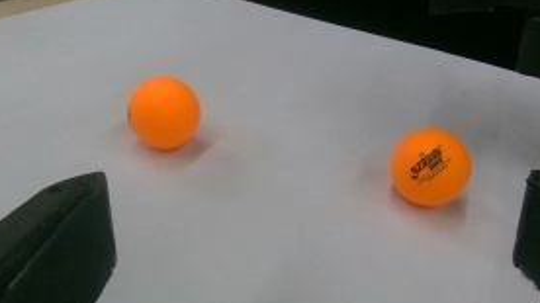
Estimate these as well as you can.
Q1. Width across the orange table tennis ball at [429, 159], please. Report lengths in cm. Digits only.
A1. 3.7

